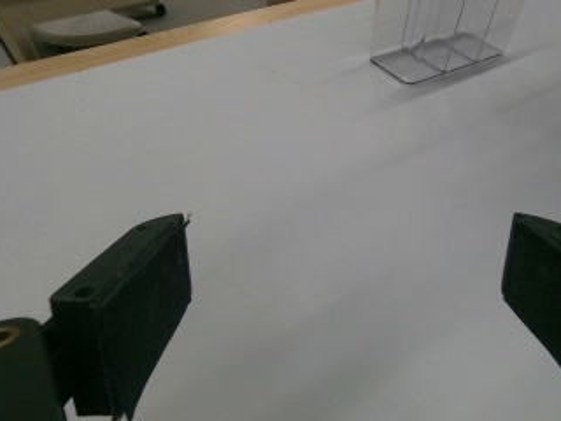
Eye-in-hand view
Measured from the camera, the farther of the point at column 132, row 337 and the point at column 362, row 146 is the point at column 362, row 146.
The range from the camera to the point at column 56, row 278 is 0.21 m.
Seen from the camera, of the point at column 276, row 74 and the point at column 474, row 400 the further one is the point at column 276, row 74.
